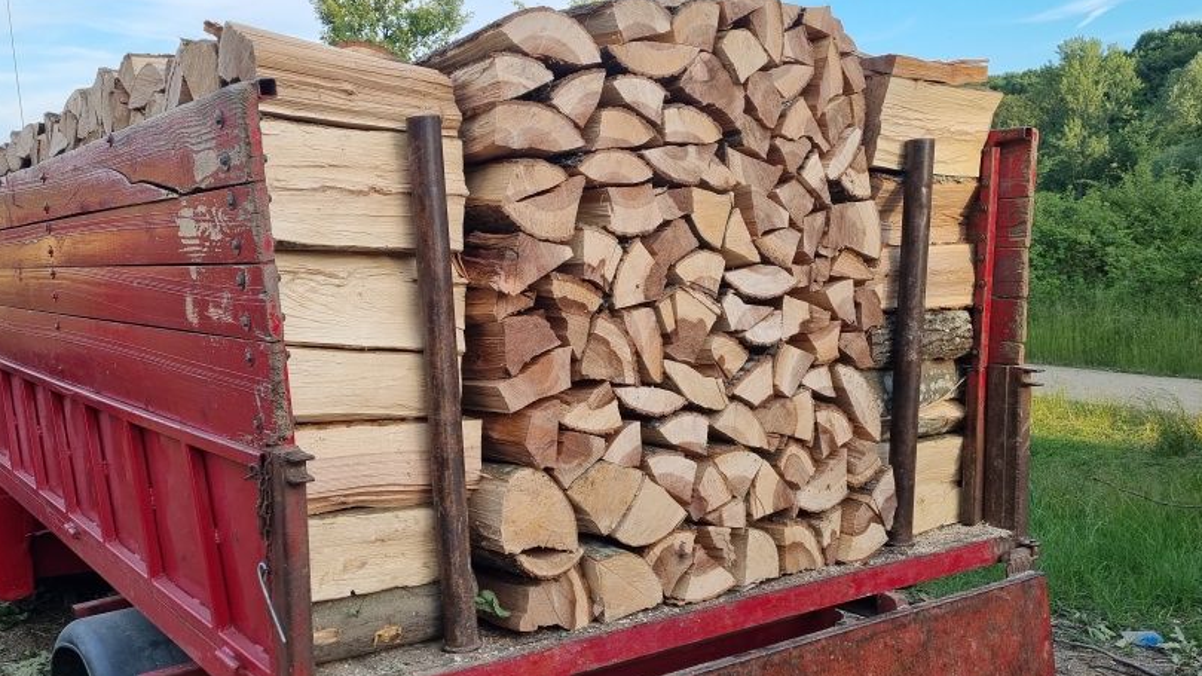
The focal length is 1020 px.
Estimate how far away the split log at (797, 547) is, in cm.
271.3
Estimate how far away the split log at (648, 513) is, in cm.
244.3
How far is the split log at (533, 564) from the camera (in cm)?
229.5
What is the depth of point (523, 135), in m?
2.246
